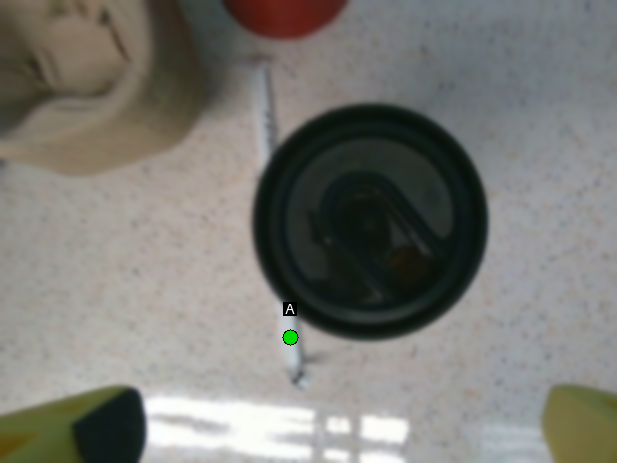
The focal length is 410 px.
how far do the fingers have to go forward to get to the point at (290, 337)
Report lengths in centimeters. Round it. 15
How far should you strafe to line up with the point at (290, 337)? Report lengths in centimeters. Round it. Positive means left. 3
